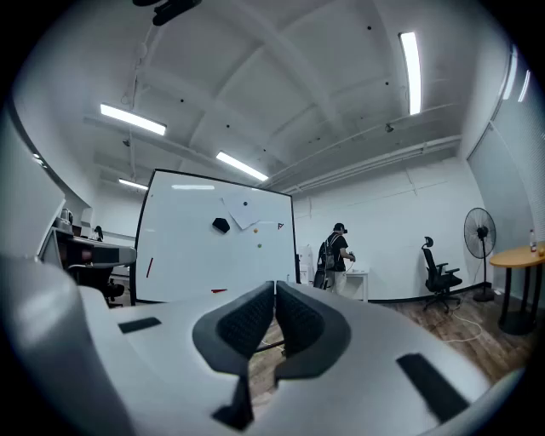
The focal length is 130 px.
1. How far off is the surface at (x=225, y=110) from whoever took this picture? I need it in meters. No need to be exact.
2.05 m
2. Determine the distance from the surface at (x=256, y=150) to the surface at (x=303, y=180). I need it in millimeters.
1557 mm
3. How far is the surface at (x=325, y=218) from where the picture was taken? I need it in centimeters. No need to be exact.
320 cm
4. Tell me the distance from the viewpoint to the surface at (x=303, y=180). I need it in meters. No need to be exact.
3.59 m
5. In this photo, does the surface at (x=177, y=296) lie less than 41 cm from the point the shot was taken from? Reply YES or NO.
NO
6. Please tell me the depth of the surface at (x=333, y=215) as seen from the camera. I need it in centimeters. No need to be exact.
308 cm
